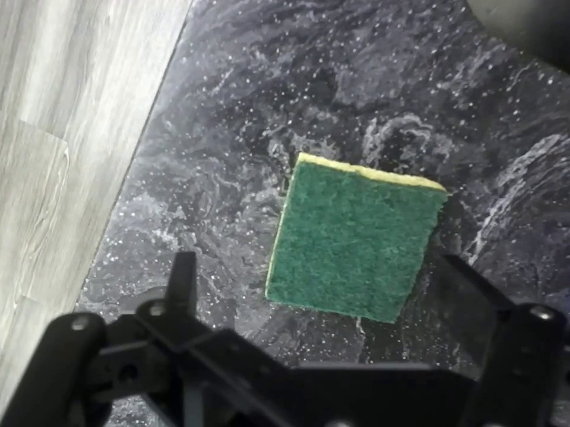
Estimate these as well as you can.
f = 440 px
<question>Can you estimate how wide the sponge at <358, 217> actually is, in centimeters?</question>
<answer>That'd be about 7.2 cm.</answer>
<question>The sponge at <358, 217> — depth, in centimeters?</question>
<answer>About 20.8 cm from the camera.</answer>
